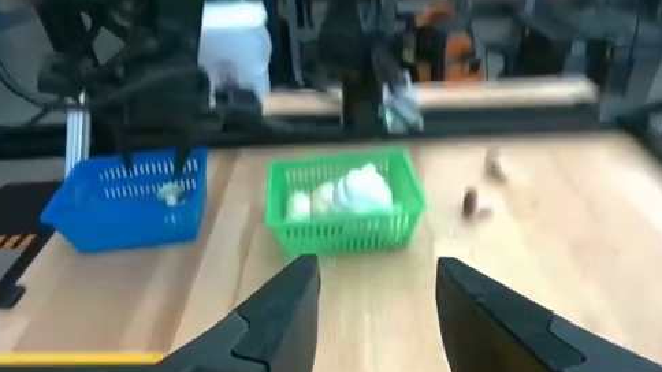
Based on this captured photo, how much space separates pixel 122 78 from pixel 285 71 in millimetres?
2455

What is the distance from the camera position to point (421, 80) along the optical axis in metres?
2.114

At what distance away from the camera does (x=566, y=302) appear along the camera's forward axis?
378mm

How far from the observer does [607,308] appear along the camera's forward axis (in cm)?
37.0

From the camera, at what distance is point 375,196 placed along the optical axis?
41.0 centimetres

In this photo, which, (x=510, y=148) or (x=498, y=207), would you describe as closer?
(x=498, y=207)

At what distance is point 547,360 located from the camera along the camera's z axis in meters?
0.060

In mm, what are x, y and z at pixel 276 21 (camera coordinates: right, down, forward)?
(-305, -929, 2523)

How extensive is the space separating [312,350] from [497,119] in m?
0.604

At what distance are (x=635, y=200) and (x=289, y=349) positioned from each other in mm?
545

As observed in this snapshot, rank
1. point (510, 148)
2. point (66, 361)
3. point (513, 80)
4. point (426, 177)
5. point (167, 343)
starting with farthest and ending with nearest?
point (513, 80), point (510, 148), point (426, 177), point (167, 343), point (66, 361)

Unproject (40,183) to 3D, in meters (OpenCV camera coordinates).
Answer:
(-1.423, -0.009, 2.173)

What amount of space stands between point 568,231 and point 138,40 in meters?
0.443

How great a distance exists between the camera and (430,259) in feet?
1.419

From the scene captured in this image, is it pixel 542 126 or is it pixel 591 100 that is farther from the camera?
pixel 591 100

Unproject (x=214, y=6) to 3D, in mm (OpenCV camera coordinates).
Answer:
(-622, -954, 2377)

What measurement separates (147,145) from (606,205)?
1.951 feet

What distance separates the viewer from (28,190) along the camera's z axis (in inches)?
83.94

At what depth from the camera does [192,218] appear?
459 millimetres

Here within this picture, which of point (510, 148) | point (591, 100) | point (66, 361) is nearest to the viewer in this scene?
point (66, 361)

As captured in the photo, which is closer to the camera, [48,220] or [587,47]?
[48,220]

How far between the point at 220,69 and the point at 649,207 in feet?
7.097

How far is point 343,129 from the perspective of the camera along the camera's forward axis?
622 millimetres
